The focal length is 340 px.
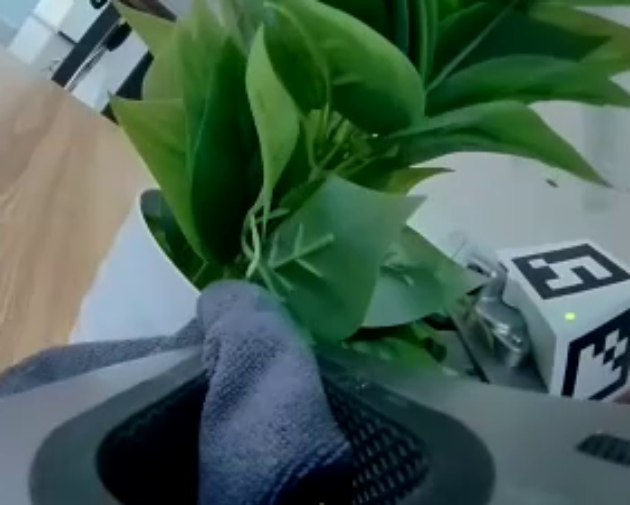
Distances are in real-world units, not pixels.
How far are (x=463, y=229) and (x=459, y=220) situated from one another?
0.170 metres

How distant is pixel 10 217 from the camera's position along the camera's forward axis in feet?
0.576

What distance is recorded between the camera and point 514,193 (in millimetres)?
5228

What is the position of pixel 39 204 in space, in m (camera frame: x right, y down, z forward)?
(-0.217, -0.030, 0.212)

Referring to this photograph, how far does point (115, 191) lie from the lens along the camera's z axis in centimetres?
34.2

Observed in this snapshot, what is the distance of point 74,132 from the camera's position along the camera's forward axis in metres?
0.370

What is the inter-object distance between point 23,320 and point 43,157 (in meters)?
0.215

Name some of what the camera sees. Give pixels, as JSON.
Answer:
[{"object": "cloth", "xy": [255, 378]}]

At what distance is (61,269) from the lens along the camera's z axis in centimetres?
19.0

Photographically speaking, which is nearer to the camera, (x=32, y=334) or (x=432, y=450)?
(x=432, y=450)

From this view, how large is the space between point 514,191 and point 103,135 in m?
6.047

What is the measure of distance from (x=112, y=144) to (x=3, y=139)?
0.836 ft

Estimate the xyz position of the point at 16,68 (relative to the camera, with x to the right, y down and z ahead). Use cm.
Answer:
(-46.2, -27.5, 35.0)

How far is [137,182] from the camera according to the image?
1.382ft

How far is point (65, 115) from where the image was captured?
0.386 meters

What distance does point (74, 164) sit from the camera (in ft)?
1.005
